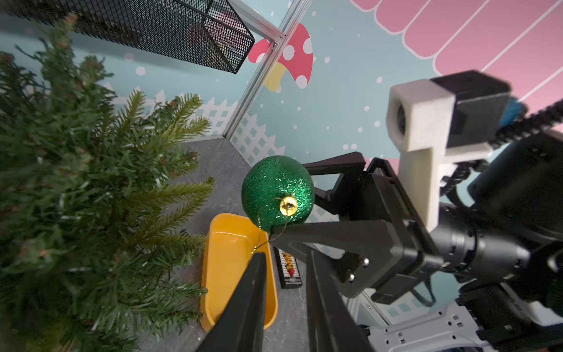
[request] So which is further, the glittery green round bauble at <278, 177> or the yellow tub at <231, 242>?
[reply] yellow tub
